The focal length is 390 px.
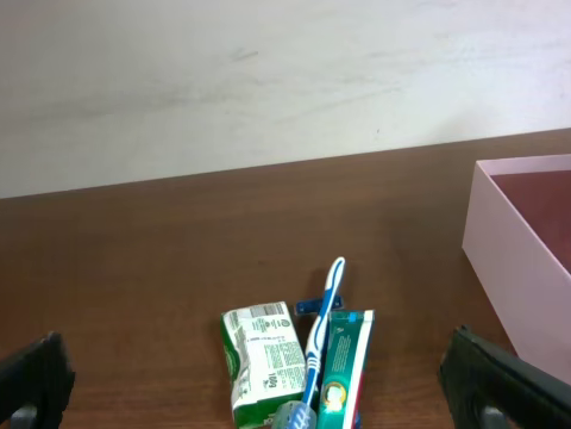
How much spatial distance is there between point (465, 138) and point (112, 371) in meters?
0.579

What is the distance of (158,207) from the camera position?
0.541 meters

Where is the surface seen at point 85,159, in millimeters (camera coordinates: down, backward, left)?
(-90, -607, 327)

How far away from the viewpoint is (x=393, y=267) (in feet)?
1.249

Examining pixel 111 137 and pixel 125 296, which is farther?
pixel 111 137

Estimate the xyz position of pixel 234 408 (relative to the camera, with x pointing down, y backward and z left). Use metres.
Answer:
(0.121, -0.239, 0.032)

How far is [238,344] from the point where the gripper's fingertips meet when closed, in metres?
0.197

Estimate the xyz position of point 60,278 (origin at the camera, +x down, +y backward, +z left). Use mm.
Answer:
(73, -421, 257)

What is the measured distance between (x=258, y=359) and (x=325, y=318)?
0.062m

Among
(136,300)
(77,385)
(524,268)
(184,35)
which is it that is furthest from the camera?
(184,35)

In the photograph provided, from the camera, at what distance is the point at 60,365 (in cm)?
8.8

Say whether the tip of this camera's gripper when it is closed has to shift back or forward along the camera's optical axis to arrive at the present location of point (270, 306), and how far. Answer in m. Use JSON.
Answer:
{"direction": "forward", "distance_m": 0.212}

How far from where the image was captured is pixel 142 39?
1.720ft

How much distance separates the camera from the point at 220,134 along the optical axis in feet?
1.959

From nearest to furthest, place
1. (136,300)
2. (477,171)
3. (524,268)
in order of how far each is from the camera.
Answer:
(524,268)
(477,171)
(136,300)

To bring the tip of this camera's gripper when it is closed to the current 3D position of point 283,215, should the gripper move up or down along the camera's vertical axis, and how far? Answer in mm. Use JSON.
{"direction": "up", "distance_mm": 33}

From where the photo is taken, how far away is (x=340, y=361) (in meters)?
0.258

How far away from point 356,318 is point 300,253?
137 mm

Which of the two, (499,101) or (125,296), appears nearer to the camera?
(125,296)

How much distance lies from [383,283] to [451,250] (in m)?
0.084

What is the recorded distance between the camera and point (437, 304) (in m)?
0.334

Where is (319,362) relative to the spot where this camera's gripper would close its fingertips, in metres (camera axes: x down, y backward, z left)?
(0.066, -0.168, -0.030)

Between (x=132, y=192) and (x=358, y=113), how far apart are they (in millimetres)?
370

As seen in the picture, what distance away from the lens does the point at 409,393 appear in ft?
0.872

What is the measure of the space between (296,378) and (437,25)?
1.639 feet

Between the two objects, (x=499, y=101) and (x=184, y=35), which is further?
(x=499, y=101)

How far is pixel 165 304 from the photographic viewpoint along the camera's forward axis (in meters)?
0.366
